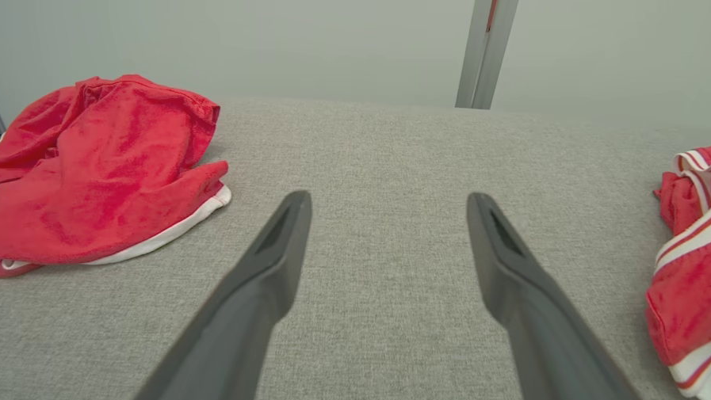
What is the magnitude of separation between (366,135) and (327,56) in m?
0.42

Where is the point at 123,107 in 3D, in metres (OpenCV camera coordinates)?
(-0.179, -0.072, 0.301)

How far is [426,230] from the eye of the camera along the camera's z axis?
0.892 feet

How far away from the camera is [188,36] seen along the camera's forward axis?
0.72 metres

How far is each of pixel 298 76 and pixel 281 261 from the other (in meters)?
0.73

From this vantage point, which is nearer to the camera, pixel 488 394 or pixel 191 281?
pixel 488 394

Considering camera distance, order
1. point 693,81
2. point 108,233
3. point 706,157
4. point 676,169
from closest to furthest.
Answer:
1. point 108,233
2. point 706,157
3. point 676,169
4. point 693,81

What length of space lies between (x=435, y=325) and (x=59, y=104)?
367 mm

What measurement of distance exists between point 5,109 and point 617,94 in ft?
4.22

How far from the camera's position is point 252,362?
2.81 inches

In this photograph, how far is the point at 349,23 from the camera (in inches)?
27.44

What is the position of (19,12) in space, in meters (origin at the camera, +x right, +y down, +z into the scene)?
(-0.620, -0.347, 0.702)

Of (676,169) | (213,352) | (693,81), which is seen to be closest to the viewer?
(213,352)

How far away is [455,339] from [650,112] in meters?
0.85

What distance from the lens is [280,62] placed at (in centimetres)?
74.4

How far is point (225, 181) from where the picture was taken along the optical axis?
0.31 metres

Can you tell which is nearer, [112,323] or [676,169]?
[112,323]

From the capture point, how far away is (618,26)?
68.0 cm

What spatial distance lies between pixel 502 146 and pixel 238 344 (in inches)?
14.10

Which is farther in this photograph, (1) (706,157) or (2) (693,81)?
(2) (693,81)

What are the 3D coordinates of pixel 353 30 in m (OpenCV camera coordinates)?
(-0.002, -0.317, 0.705)

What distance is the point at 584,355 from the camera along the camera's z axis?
0.198 feet

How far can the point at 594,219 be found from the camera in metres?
0.29
